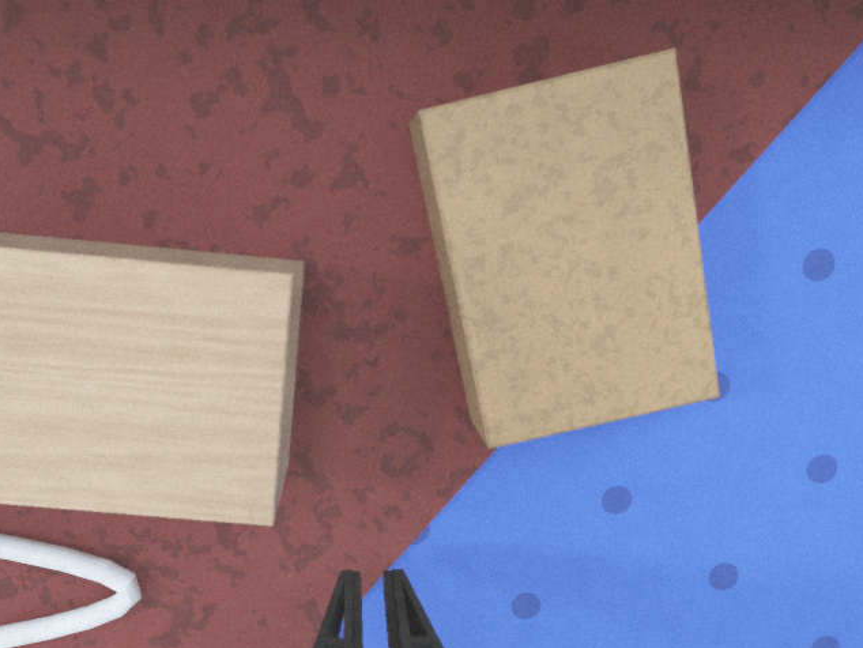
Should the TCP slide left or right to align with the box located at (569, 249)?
Right
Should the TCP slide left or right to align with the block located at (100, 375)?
Left
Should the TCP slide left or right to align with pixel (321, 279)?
Left
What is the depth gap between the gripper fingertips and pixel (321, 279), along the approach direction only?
1.8 centimeters
